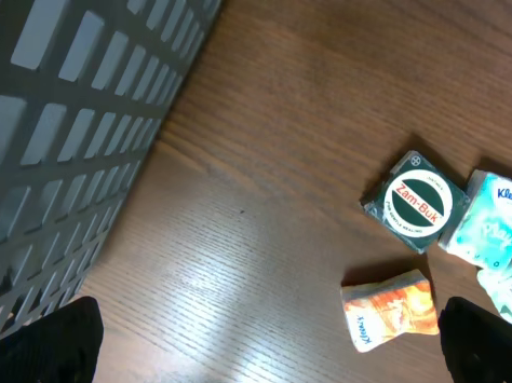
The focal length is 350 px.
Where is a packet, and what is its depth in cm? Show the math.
Pixel: (388, 306)
Opposite edges: (346, 321), (432, 300)
Size in pixels = √((432 − 346)² + (321 − 300)²) = 89 px
Actual size ≈ 7.3 cm
Depth = focal length × actual size / size in pixels = 350 × 7.3 / 89 = 28.7 cm
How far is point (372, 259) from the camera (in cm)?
32.0
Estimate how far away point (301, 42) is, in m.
0.30
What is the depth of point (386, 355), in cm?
32.9
